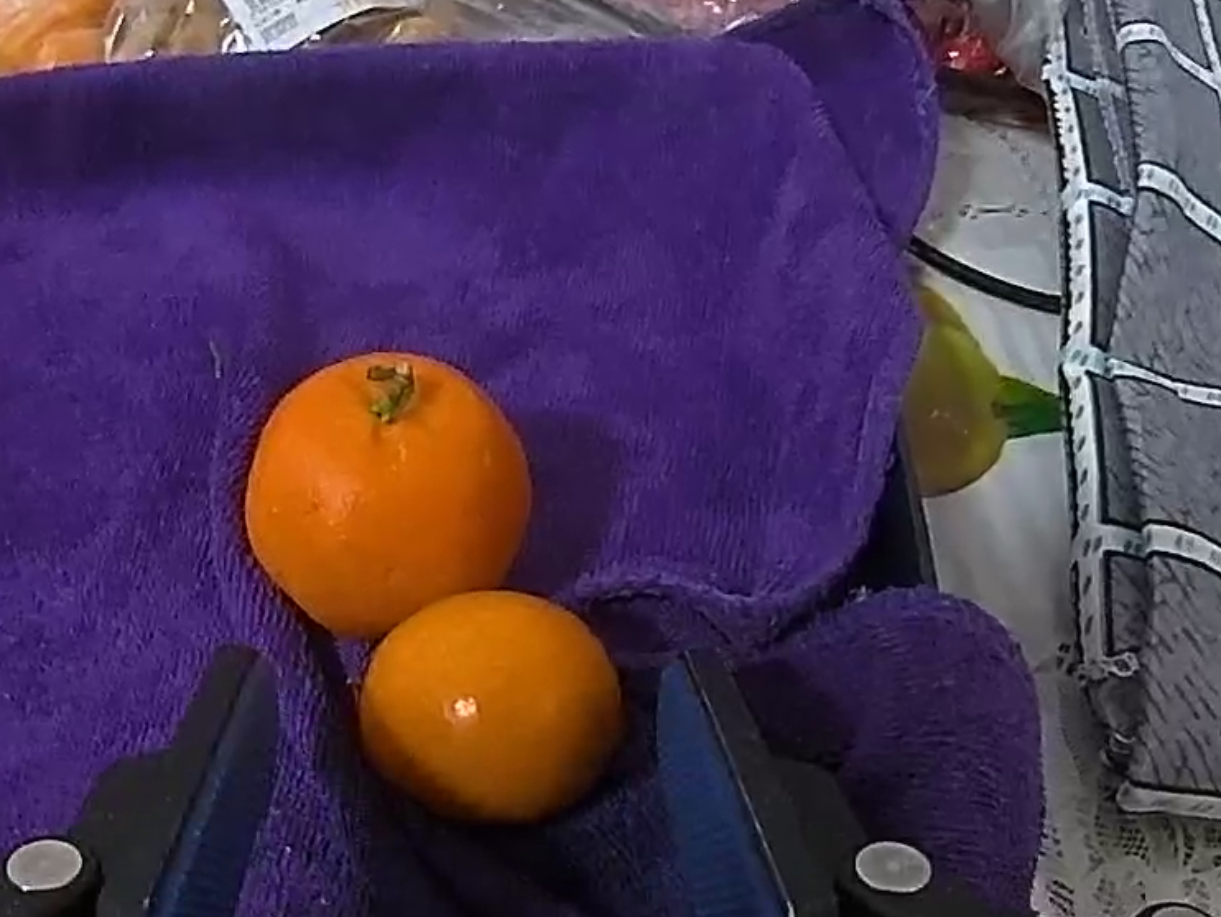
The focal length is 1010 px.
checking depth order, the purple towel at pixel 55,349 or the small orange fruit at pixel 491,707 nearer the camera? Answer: The small orange fruit.
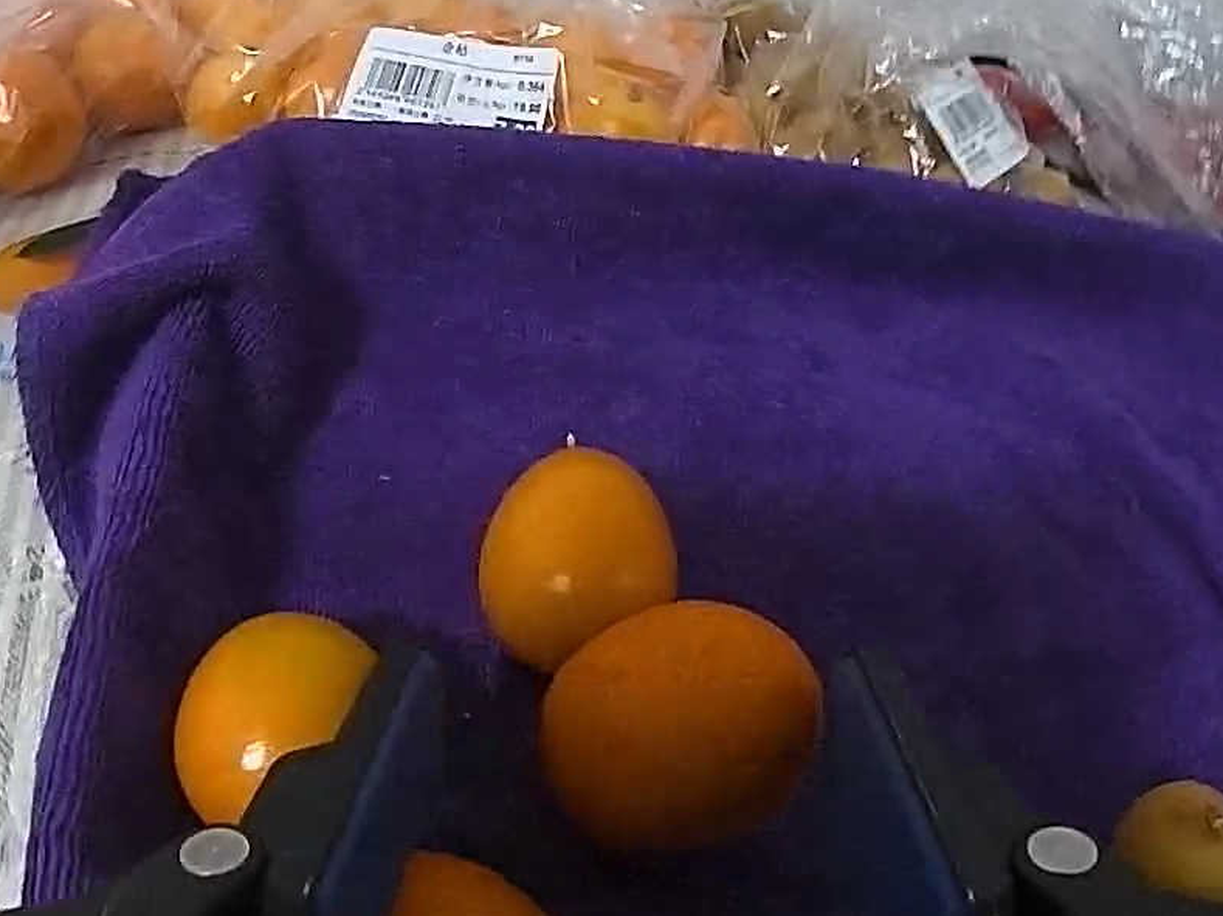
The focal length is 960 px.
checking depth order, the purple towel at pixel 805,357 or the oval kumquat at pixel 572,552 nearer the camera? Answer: The oval kumquat.
